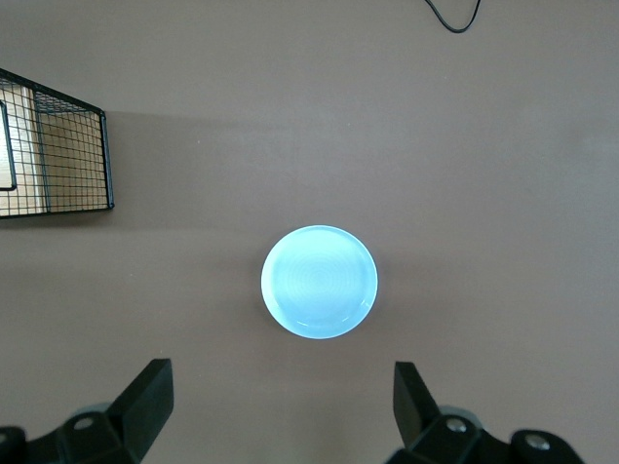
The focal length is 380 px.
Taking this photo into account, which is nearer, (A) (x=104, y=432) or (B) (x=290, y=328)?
(A) (x=104, y=432)

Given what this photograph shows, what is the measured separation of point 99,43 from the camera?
58.1 cm

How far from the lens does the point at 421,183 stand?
59.5cm

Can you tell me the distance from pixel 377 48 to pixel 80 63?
0.461m

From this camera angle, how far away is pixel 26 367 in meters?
0.643

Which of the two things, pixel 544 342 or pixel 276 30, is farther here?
pixel 544 342

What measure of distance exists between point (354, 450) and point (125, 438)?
63.6 centimetres

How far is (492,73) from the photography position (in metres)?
0.573

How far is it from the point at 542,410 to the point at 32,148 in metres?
0.852

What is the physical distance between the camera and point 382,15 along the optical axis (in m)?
0.567

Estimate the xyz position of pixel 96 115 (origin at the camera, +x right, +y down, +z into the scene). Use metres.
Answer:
(-0.329, -0.180, 0.581)

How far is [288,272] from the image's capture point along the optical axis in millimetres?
612

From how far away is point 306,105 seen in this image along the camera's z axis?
0.585 meters

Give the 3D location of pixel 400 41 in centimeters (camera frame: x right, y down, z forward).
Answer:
(13.8, -29.0, 57.1)

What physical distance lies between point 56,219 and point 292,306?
1.353 feet

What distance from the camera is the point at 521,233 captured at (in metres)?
0.600

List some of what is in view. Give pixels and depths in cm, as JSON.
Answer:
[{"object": "plate", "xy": [320, 283], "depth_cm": 61.3}]

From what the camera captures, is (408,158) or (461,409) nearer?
(408,158)
